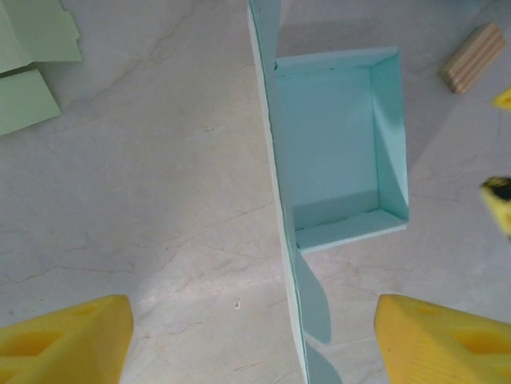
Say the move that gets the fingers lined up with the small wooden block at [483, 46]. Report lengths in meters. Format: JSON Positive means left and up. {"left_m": -0.215, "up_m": 0.068}
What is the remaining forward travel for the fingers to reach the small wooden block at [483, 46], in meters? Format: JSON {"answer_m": 0.249}
